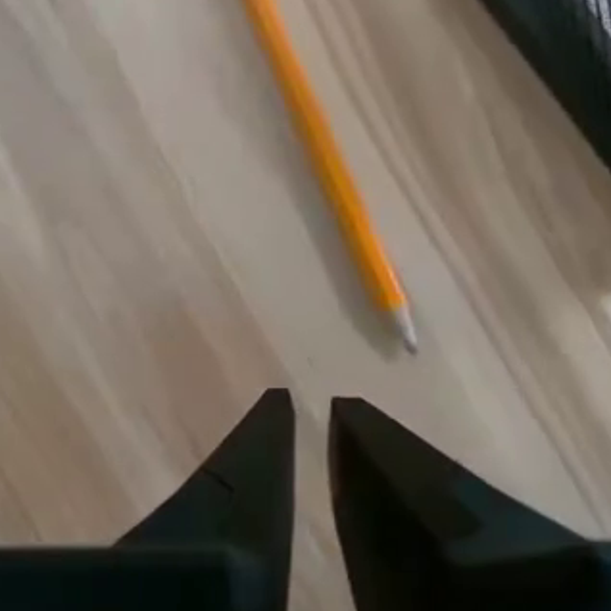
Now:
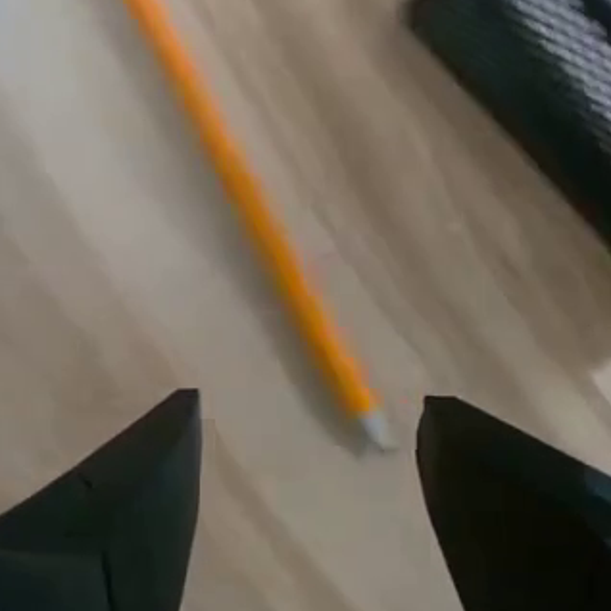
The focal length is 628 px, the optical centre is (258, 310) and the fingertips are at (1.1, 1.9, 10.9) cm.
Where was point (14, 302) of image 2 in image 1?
[79, 182]
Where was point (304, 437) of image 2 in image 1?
[338, 330]
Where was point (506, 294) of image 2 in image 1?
[529, 217]
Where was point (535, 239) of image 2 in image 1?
[558, 171]
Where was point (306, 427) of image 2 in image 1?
[340, 321]
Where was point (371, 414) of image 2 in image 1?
[403, 309]
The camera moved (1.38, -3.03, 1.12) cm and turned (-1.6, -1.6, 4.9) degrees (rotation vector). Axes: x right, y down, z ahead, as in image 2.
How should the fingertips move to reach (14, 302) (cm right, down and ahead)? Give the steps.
In image 1: (79, 182)
Lens distortion: small
With the camera's turn undone = (79, 182) rotated by (1.6, 1.6, -4.9) degrees = (86, 180)
Parallax in y = 180 − 302 = -122 px
Pixels from centre = 180 − 310 = -130 px
Depth = (focal length × move down − pixels from centre × move ahead) ÷ parallax = (628 × (-3.03) − (-130) × 1.12) ÷ (-122) = (-1902.84 − (-145.6)) ÷ (-122) = -1757.24 ÷ (-122) = 14.4 cm
Right of the camera = (x − centre x) × depth ÷ focal length = (14 − 258) × 14.4 ÷ 628 = -5.6 cm
Down from the camera = (y − centre y) × depth ÷ focal length = (302 − 310) × 14.4 ÷ 628 = -0.2 cm
From the fingertips = (right, down, depth) − fingertips = (-5.6, -0.2, 14.4) − (1.1, 1.9, 10.9) = (-6.7, -2.1, 3.5) cm
Between the fingers? no
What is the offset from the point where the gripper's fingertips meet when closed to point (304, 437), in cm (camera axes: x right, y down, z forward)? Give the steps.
In image 1: (338, 330)
Lens distortion: small
With the camera's turn undone = (338, 330) rotated by (1.6, 1.6, -4.9) degrees = (357, 305)
Parallax in y = 305 − 437 = -132 px
Pixels from centre = 305 − 310 = -5 px
Depth = (focal length × move down − pixels from centre × move ahead) ÷ parallax = (628 × (-3.03) − (-5) × 1.12) ÷ (-132) = (-1902.84 − (-5.6)) ÷ (-132) = -1897.24 ÷ (-132) = 14.4 cm
Right of the camera = (x − centre x) × depth ÷ focal length = (304 − 258) × 14.4 ÷ 628 = 1.1 cm
Down from the camera = (y − centre y) × depth ÷ focal length = (437 − 310) × 14.4 ÷ 628 = 2.9 cm
From the fingertips = (right, down, depth) − fingertips = (1.1, 2.9, 14.4) − (1.1, 1.9, 10.9) = (0.0, 1.0, 3.5) cm
Between the fingers? no
